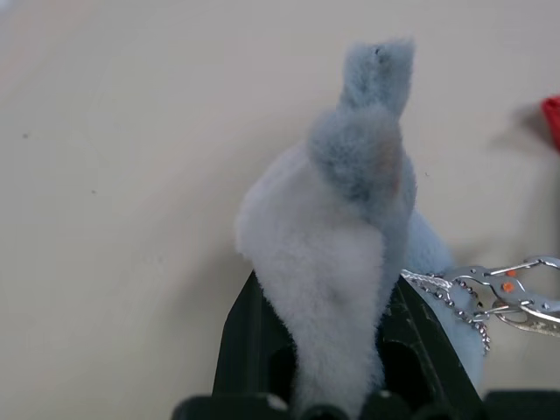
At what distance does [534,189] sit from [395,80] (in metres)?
0.09

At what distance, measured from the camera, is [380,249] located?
0.205 feet

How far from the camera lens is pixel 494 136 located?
5.17 inches

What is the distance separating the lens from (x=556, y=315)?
0.09m

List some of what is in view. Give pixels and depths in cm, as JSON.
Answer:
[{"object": "fluffy grey-and-white keychain toy", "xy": [350, 227], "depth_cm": 6.2}]

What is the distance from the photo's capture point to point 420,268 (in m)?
0.10

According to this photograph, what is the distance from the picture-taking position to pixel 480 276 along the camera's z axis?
0.314ft

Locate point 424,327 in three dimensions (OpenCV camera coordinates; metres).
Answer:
(0.027, 0.021, 0.063)

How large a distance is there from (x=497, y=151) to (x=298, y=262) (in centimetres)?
10.8

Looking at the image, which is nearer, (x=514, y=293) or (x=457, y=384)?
(x=457, y=384)

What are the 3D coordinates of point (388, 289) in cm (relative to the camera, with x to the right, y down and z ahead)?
(2.1, 1.5, 6.6)

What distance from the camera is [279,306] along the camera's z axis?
2.53 inches

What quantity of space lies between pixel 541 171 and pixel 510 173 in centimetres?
1.0

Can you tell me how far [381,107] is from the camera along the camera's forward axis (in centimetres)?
6.5

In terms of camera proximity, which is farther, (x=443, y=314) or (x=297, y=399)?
(x=443, y=314)

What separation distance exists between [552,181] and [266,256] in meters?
0.12

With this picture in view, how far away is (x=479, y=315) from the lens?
9.7cm
